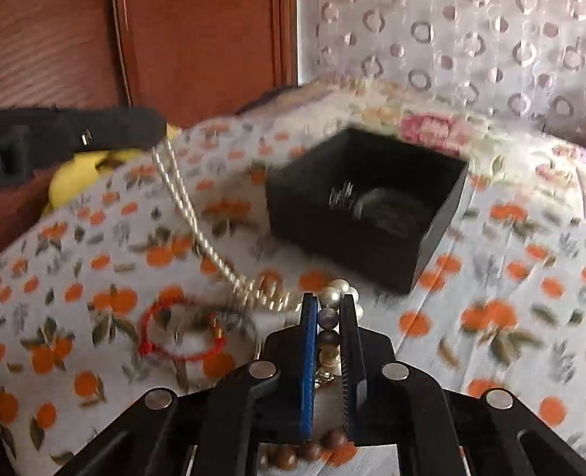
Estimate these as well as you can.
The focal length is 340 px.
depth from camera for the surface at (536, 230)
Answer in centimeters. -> 26.4
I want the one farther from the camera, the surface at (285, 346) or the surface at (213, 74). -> surface at (213, 74)
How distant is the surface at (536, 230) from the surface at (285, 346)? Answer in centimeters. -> 29.5
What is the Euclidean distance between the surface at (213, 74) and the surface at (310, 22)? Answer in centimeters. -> 138.8
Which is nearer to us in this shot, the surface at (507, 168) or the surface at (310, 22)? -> surface at (507, 168)
